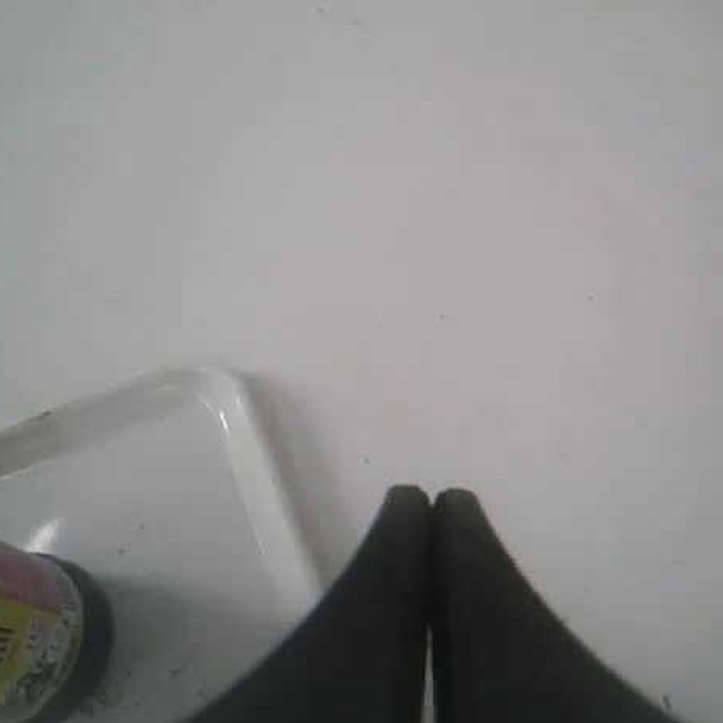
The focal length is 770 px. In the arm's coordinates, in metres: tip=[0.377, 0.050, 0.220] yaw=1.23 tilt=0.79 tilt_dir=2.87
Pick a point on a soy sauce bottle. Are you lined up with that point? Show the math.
Soy sauce bottle: pixel (0, 646)
Spot straight below the gripper: (451, 647)
Gap right in the image ≈ -0.132 m
Gap up in the image ≈ -0.005 m
Image right, in the arm's axes = (cos(yaw), sin(yaw)) = (cos(1.23), sin(1.23)) = (0.334, 0.942)
Image up, in the arm's axes = (-sin(yaw), cos(yaw)) = (-0.942, 0.334)
Move = gap right × image right + gap up × image up = -0.132 × (0.334, 0.942) + (-0.005) × (-0.942, 0.334) = (-0.039, -0.126) m
New position = tip + move = (0.377, 0.050) + (-0.039, -0.126) = (0.338, -0.076) m
Length of the move = √((-0.039)² + (-0.126)²) = 0.132 m
Lined up (within 0.02 m)? 0.132 ≥ 0.02, so no
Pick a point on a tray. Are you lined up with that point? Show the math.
Tray: pixel (252, 457)
Spot straight below the gripper: (451, 647)
Gap right in the image ≈ -0.087 m
Gap up in the image ≈ 0.077 m
Image right, in the arm's axes = (cos(yaw), sin(yaw)) = (cos(1.23), sin(1.23)) = (0.334, 0.942)
Image up, in the arm's axes = (-sin(yaw), cos(yaw)) = (-0.942, 0.334)
Move = gap right × image right + gap up × image up = -0.087 × (0.334, 0.942) + 0.077 × (-0.942, 0.334) = (-0.102, -0.056) m
New position = tip + move = (0.377, 0.050) + (-0.102, -0.056) = (0.275, -0.006) m
Length of the move = √((-0.102)² + (-0.056)²) = 0.116 m
Lined up (within 0.02 m)? 0.116 ≥ 0.02, so no
